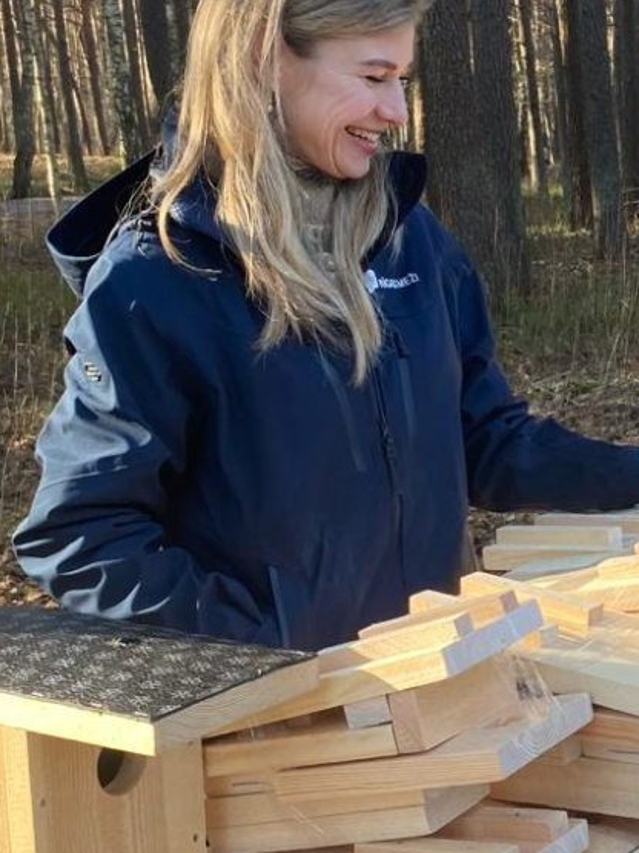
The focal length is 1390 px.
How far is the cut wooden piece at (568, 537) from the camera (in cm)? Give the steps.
Edge pixels: (495, 535), (624, 539)
True span ≈ 23.0 cm
Span in pixels = sqrt((624 - 495)^2 + (539 - 535)^2) = 129 px
Depth = focal length * true span / span in pixels = 1390 * 23.0 / 129 = 247.8 cm
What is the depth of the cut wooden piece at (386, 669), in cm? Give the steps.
Edge pixels: (235, 725), (541, 619)
True span ≈ 34.0 cm
Span in pixels = sqrt((541 - 235)^2 + (725 - 619)^2) = 324 px
Depth = focal length * true span / span in pixels = 1390 * 34.0 / 324 = 145.9 cm
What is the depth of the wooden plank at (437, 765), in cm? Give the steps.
Edge pixels: (277, 797), (592, 709)
True span ≈ 34.2 cm
Span in pixels = sqrt((592 - 277)^2 + (797 - 709)^2) = 327 px
Depth = focal length * true span / span in pixels = 1390 * 34.2 / 327 = 145.4 cm
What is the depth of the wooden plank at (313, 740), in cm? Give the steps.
Edge pixels: (203, 755), (393, 730)
True span ≈ 20.6 cm
Span in pixels = sqrt((393 - 203)^2 + (755 - 730)^2) = 192 px
Depth = focal length * true span / span in pixels = 1390 * 20.6 / 192 = 149.1 cm
